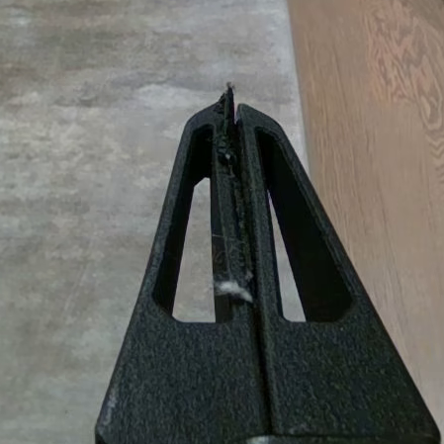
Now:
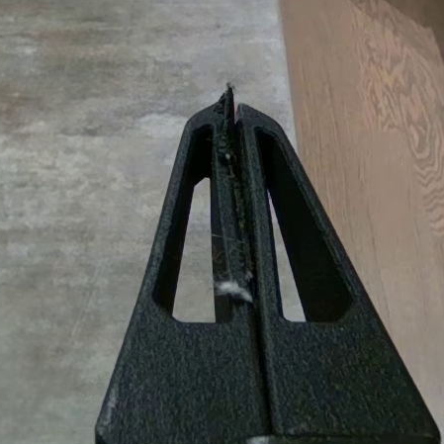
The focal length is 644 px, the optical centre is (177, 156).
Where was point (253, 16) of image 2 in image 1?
out of view
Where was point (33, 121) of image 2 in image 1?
[26, 91]
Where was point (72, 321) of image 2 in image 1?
[65, 296]
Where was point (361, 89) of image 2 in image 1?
[369, 60]
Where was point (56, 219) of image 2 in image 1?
[49, 190]
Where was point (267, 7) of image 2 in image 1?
out of view
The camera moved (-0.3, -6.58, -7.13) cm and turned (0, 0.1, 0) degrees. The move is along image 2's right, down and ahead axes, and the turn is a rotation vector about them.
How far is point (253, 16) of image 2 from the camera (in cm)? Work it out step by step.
In image 1: out of view, so can't triangulate
Estimated depth ≈ 184.6 cm
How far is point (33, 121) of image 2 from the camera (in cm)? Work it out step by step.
In image 1: (26, 91)
Lens distortion: small
Without the rotation = (26, 91) rotated by (0, -0.1, 0) degrees = (25, 91)
Parallax in y = 91 − 121 = -30 px
Pixels from centre = 91 − 156 = -65 px
Depth = (focal length × move down − pixels from centre × move ahead) / parallax = (644 × (-6.58) − (-65) × (-7.13)) / (-30) = (-4237.52 − 463.45) / (-30) = -4700.97 / (-30) = 156.7 cm
